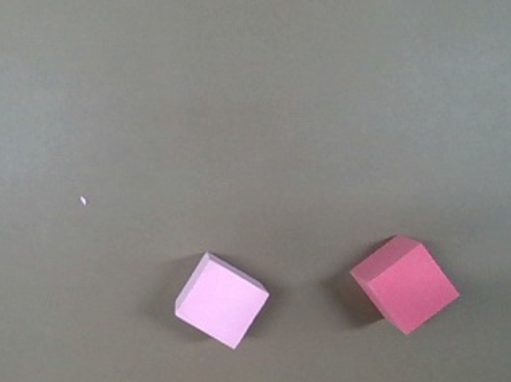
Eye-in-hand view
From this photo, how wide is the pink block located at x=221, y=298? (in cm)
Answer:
7
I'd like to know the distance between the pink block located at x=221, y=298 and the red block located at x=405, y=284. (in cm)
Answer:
16
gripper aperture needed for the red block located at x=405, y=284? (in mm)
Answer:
67
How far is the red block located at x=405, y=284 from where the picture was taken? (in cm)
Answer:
55
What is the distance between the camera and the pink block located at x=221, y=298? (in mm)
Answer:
554
